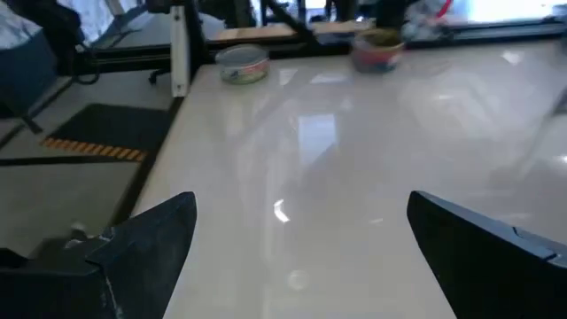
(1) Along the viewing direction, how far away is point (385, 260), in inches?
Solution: 9in.
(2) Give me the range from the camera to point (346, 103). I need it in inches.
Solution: 17in.
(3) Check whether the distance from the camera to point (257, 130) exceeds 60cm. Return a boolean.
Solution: False
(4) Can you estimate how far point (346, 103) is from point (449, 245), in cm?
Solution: 36cm.
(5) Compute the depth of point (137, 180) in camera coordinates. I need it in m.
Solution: 0.33m.
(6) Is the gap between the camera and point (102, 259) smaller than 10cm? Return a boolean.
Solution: True
